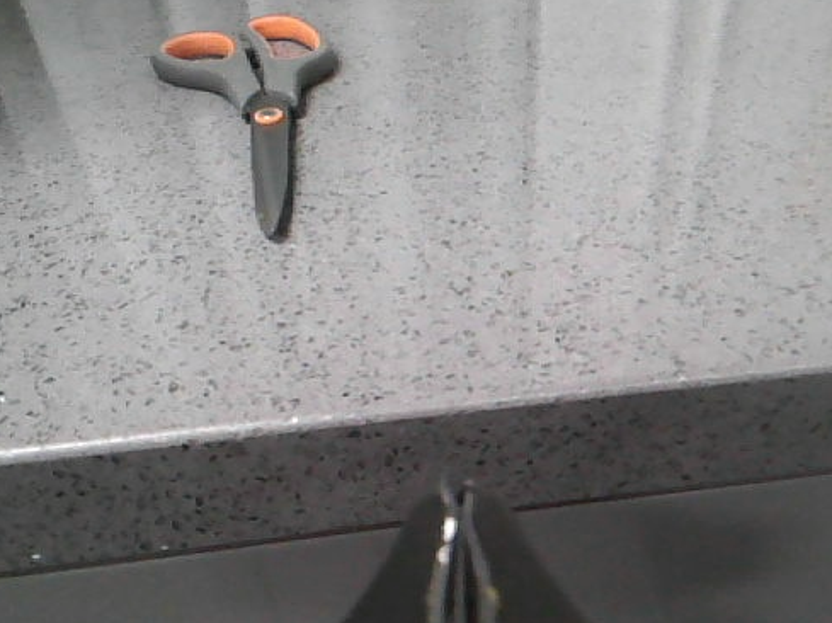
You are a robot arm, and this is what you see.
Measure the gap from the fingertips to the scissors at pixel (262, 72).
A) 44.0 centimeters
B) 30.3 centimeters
B) 30.3 centimeters
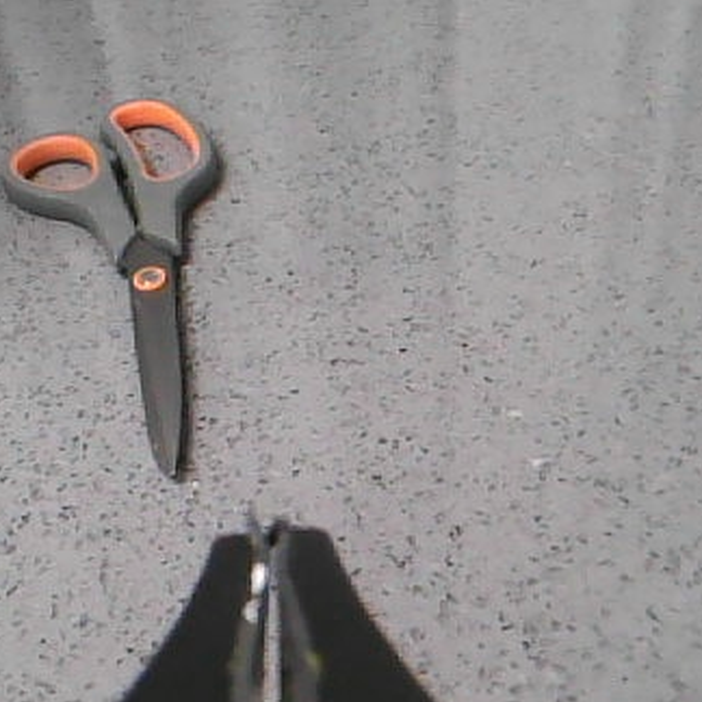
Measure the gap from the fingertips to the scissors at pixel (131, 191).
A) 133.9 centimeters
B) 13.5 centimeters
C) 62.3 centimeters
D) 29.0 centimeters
D) 29.0 centimeters
